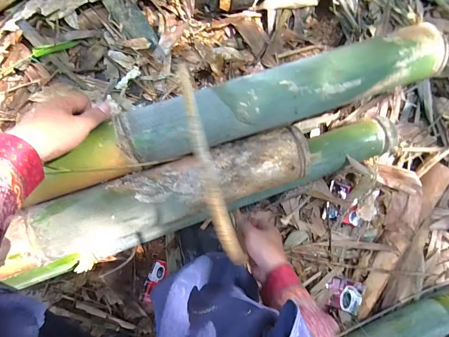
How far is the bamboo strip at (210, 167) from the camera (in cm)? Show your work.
Edges: (176, 69), (237, 264)
Physical size ≈ 25.1 cm
Size in pixels = √((237 - 176)² + (264 - 69)²) = 204 px
Focal length ≈ 290 px
Depth = focal length · physical size / size in pixels = 290 · 25.1 / 204 = 35.7 cm
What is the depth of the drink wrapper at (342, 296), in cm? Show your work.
Edges: (325, 285), (363, 295)
Physical size ≈ 8.6 cm
Size in pixels = √((363 - 325)² + (295 - 285)²) = 39 px
Depth = focal length · physical size / size in pixels = 290 · 8.6 / 39 = 63.9 cm
